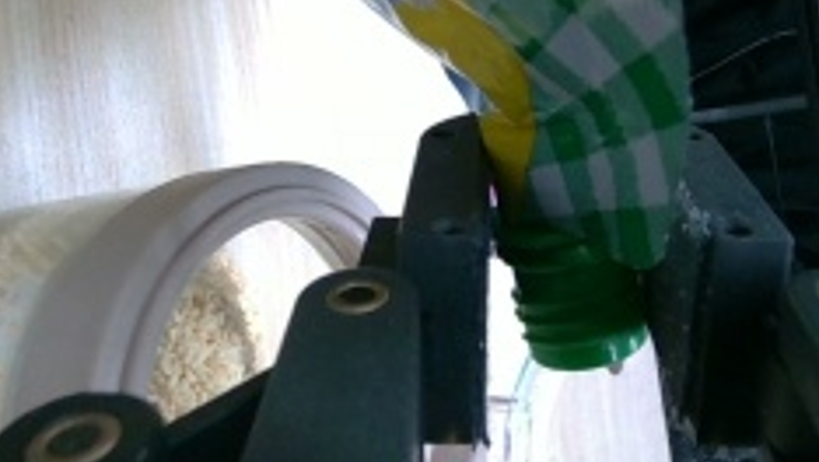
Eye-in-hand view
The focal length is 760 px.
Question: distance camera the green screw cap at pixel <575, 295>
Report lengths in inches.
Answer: It's 3.5 in away.

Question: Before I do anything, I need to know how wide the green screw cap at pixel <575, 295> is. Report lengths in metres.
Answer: 0.014 m

